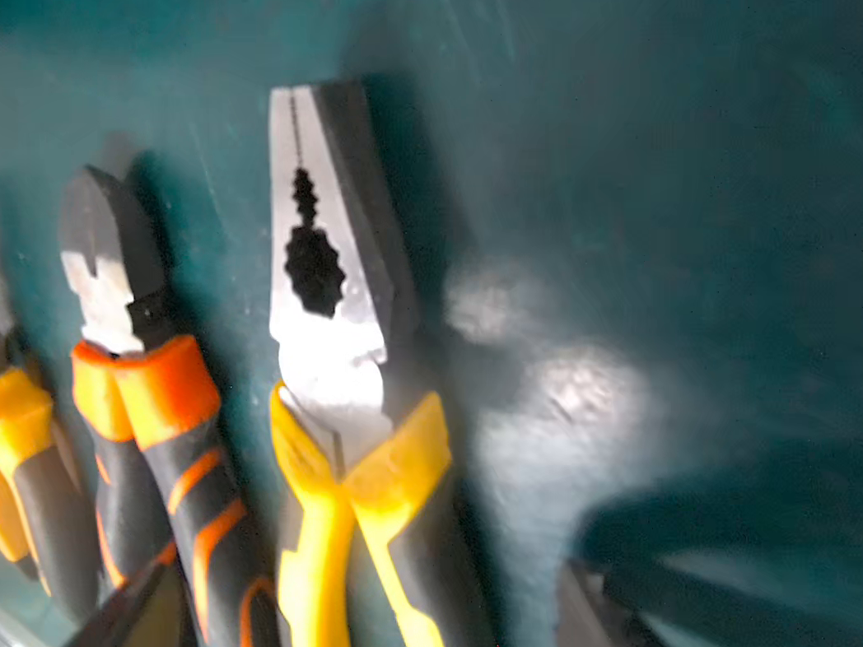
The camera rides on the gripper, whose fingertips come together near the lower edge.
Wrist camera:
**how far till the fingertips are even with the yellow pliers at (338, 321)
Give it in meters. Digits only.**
0.012

